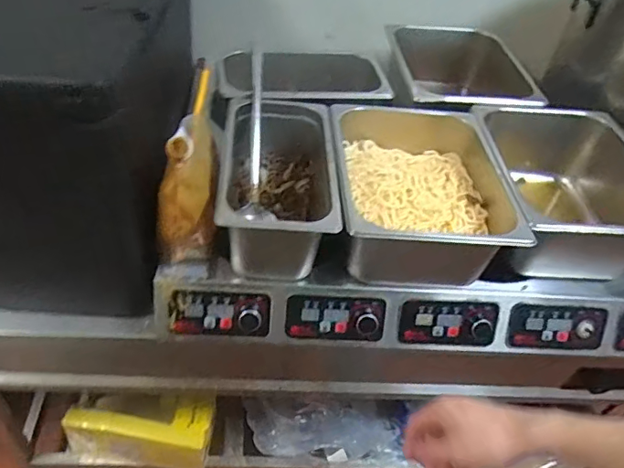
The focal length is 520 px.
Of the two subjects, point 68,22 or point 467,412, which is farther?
point 68,22

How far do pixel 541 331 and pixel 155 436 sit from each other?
86.8 cm

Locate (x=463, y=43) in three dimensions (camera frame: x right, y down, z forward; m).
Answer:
(0.352, -0.445, 1.243)

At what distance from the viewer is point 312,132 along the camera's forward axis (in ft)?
2.97

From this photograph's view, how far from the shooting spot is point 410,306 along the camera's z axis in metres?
0.84

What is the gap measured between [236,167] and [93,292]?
0.33 meters

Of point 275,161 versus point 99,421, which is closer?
point 275,161

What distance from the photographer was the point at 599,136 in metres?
1.01

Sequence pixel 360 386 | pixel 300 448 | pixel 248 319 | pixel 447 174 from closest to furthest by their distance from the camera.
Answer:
pixel 248 319 < pixel 447 174 < pixel 360 386 < pixel 300 448

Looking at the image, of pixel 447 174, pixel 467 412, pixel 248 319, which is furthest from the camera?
pixel 447 174

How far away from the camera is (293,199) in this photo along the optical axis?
36.20 inches

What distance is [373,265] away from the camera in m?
0.91

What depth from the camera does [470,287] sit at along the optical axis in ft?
2.81

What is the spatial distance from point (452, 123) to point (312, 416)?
0.71 meters

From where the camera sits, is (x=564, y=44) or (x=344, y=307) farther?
(x=564, y=44)

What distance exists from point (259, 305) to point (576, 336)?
0.52 meters

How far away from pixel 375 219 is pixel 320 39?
0.68 meters

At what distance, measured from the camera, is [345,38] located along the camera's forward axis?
1.33 meters

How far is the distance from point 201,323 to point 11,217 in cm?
32.8

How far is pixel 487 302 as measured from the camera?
2.802 ft

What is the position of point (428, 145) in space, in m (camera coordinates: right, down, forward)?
(0.220, -0.168, 1.010)

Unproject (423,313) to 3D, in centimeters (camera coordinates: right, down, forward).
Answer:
(17.5, 12.5, 83.9)

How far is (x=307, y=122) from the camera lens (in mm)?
903
